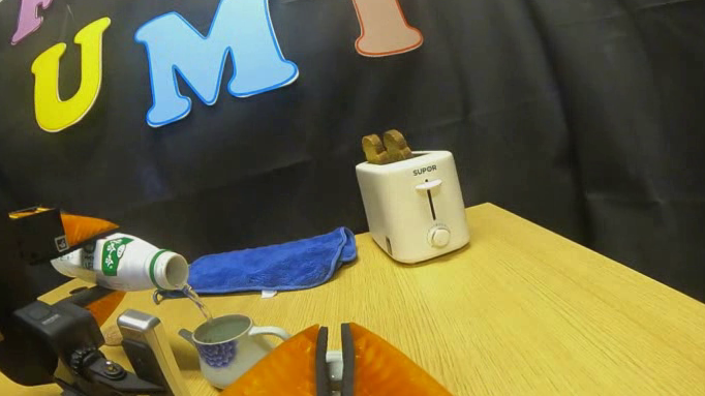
From the lens, the cloth at (271, 260) is about 20.3 inches away.
In this image, the depth of the teapot at (224, 342) is roughly 9.0 inches.
Seen from the camera, the point at (98, 210) lies at a depth of 25.3 inches.
Seen from the camera, the point at (580, 94) lies at a depth of 17.0 inches.
